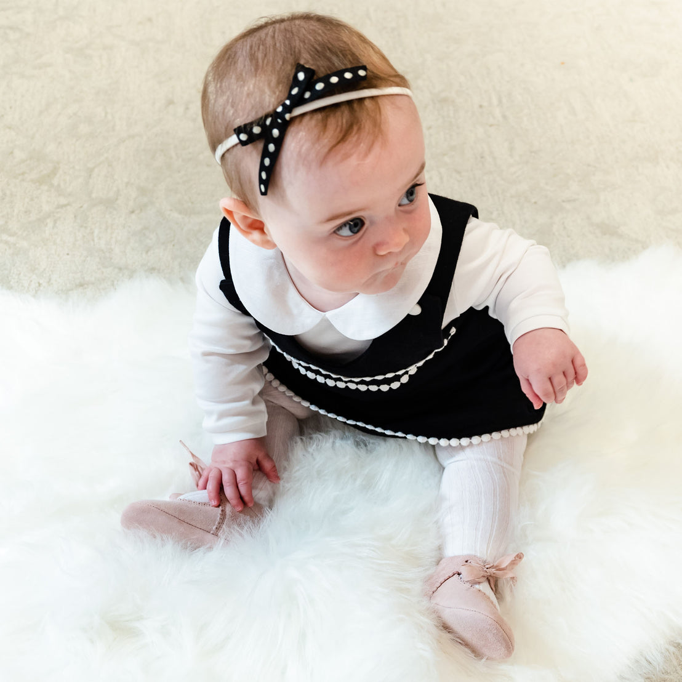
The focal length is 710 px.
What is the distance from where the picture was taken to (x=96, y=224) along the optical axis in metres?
1.20

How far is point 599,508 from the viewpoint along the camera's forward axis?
748mm

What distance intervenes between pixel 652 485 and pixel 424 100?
834mm

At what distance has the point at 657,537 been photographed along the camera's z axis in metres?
0.73

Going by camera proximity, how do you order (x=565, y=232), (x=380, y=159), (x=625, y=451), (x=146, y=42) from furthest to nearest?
(x=146, y=42), (x=565, y=232), (x=625, y=451), (x=380, y=159)

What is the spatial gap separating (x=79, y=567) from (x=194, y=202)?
678mm

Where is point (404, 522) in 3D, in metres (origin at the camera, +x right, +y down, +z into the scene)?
(0.07, 0.19, 0.76)

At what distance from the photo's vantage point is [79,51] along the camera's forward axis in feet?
4.79

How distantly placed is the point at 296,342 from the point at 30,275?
59 centimetres

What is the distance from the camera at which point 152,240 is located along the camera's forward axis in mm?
1172

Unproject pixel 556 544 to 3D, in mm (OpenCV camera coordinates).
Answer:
(223, 211, 736)

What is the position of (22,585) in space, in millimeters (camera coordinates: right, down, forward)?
(-324, 249, 723)

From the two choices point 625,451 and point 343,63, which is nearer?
point 343,63

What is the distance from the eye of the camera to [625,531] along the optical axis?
0.74 m

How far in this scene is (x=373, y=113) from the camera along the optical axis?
1.77ft

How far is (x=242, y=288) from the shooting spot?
0.73 m

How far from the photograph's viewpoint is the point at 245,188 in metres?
0.60

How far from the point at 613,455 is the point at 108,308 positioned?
0.70m

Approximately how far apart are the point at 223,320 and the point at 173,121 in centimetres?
69

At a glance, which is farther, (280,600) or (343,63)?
(280,600)

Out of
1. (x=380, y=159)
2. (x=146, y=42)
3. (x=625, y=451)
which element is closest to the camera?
(x=380, y=159)

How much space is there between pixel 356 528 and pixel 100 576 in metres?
0.26

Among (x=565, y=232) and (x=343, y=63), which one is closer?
(x=343, y=63)
